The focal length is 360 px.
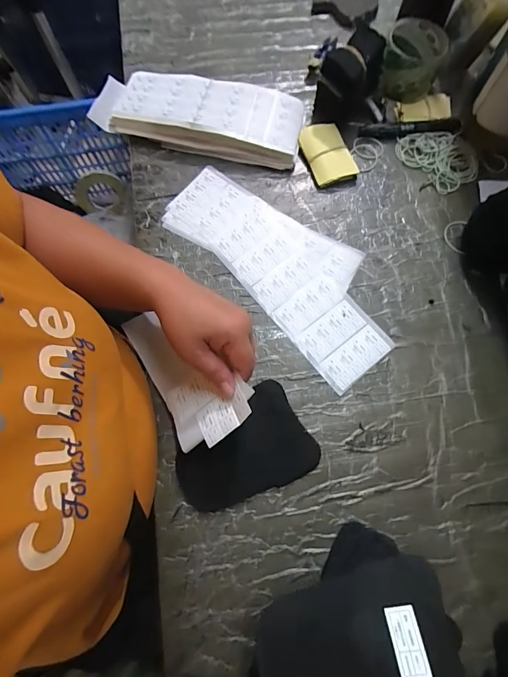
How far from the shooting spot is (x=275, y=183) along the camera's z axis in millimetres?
503

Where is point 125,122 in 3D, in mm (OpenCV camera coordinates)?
(-177, -300, 503)

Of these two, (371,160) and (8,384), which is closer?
(8,384)

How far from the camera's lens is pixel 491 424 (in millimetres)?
402

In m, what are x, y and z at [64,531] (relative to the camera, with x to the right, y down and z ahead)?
(-0.121, 0.124, 0.234)

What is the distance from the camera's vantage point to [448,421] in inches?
15.95

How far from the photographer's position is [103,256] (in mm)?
356

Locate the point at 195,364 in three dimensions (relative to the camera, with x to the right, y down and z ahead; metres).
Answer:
(-0.054, 0.024, 0.338)

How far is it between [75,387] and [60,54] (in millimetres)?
1369

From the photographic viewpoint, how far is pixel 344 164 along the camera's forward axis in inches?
19.38

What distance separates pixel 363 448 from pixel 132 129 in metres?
0.521

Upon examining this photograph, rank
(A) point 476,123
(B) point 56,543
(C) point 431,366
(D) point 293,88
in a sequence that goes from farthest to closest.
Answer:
1. (D) point 293,88
2. (A) point 476,123
3. (C) point 431,366
4. (B) point 56,543

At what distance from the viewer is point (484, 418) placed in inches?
15.94

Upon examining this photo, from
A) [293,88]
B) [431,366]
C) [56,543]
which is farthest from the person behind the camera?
[293,88]

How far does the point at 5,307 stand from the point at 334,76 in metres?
0.489

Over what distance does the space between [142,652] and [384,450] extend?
39.4cm

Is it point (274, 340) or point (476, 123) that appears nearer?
point (274, 340)

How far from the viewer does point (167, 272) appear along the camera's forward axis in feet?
1.133

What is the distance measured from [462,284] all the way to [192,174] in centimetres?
39.4

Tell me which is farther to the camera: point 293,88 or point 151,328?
point 293,88

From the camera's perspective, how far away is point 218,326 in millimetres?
321

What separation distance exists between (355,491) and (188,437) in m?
0.187

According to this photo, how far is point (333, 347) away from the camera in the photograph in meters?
0.433
